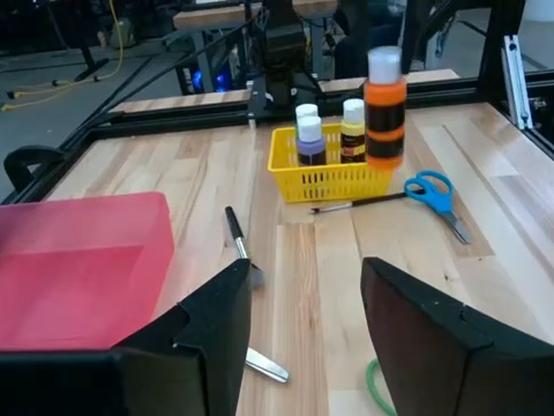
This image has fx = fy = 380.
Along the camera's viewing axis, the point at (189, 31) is 1.877 m out.
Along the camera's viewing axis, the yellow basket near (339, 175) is 0.440 m out.
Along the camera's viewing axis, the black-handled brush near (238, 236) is 0.425 m out.
